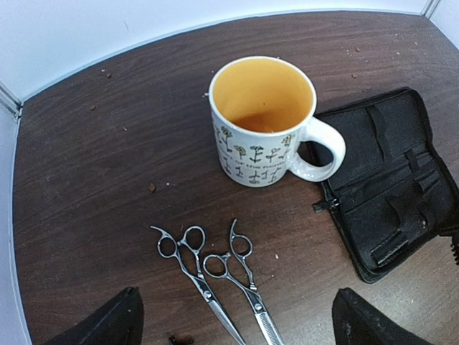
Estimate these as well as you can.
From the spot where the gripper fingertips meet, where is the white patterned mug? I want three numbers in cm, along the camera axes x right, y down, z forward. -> [2.9, -13.7, 15.3]
